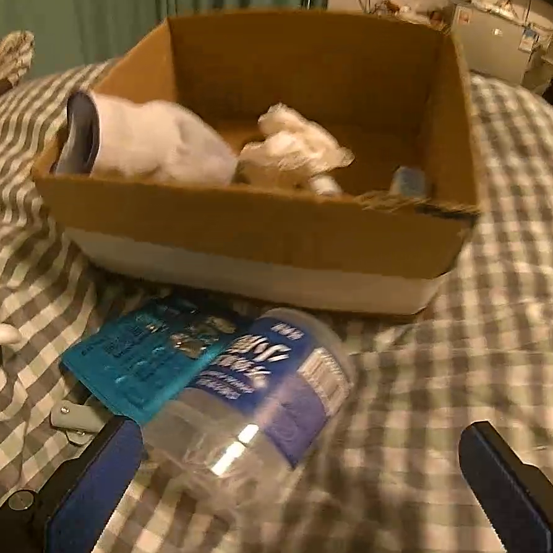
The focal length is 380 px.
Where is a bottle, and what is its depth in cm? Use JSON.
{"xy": [239, 430], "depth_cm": 13.2}
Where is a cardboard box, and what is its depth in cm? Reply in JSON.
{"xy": [386, 83], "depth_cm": 25.4}
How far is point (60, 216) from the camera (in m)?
0.172
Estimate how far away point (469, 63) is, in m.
1.268
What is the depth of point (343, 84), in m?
0.262
